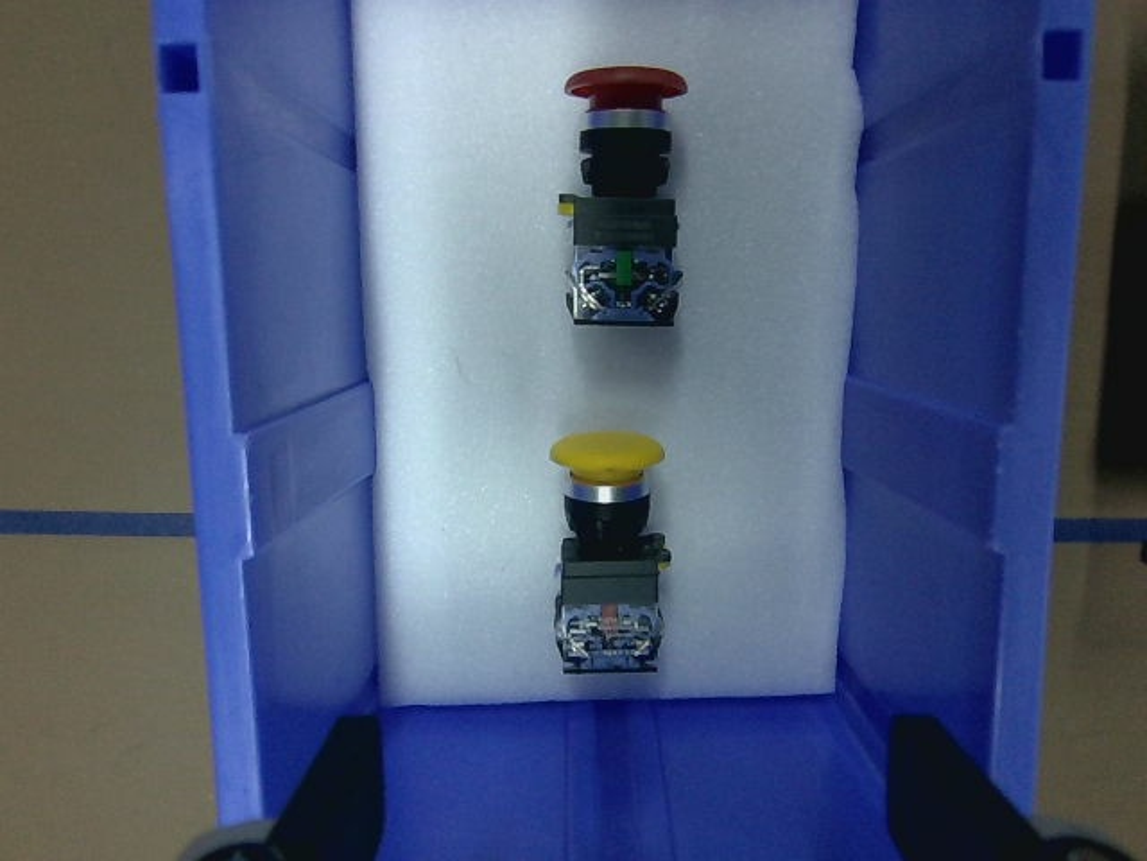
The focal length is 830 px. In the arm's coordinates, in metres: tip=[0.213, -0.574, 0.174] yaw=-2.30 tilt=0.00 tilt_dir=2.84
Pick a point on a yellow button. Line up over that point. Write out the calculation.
Yellow button: pixel (603, 456)
Going straight down, the gripper lands at: (616, 557)
Gap right in the image ≈ -0.004 m
Gap up in the image ≈ 0.034 m
Image right, in the arm's axes = (cos(yaw), sin(yaw)) = (cos(-2.30), sin(-2.30)) = (-0.666, -0.746)
Image up, in the arm's axes = (-sin(yaw), cos(yaw)) = (0.746, -0.666)
Move = gap right × image right + gap up × image up = -0.004 × (-0.666, -0.746) + 0.034 × (0.746, -0.666) = (0.028, -0.020) m
New position = tip + move = (0.213, -0.574) + (0.028, -0.020) = (0.241, -0.594) m
Length of the move = √(0.028² + (-0.020)²) = 0.034 m
Lined up already (within 0.02 m)? 0.034 ≥ 0.02, so no
